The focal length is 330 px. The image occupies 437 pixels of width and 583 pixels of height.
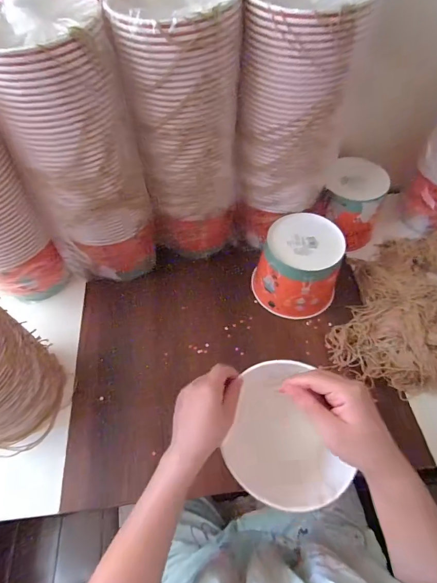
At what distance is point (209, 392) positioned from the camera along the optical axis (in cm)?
37.7

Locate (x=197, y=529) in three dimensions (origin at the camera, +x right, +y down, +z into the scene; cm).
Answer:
(-3.4, 39.0, 55.3)

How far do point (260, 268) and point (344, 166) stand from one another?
0.870 ft

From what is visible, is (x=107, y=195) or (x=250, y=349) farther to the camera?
(x=250, y=349)

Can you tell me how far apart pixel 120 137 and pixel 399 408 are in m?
0.616

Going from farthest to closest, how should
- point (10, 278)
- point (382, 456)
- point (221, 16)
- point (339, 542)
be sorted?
point (10, 278) → point (339, 542) → point (221, 16) → point (382, 456)

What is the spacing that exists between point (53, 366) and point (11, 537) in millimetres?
318

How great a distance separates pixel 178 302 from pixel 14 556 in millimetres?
523

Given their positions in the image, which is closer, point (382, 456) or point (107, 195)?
point (382, 456)

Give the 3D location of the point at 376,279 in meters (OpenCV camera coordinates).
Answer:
(0.295, -0.024, 0.635)

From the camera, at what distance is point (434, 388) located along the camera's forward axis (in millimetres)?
557

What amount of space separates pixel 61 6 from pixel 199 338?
51.1cm

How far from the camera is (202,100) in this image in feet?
1.404

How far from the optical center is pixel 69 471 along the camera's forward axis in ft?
1.674

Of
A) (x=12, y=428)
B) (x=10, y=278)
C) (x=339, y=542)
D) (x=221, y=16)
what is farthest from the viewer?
(x=10, y=278)

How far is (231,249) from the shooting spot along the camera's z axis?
0.698 metres

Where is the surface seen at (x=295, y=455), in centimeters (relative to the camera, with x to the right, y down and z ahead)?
(10.6, 22.8, 47.3)

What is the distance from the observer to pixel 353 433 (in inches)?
11.58

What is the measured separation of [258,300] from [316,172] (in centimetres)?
25.6

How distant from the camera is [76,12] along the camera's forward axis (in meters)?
0.385

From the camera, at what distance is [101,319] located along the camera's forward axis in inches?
24.94

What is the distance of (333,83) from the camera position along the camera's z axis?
425 mm

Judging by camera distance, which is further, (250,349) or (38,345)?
(250,349)
